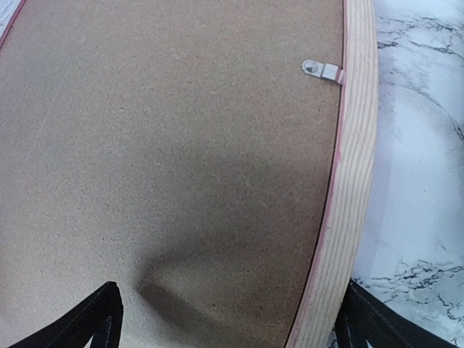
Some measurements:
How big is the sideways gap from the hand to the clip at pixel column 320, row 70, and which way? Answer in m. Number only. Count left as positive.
-0.043
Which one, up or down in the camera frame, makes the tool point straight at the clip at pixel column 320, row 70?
up
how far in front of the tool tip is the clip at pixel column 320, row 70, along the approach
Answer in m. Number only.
0.051
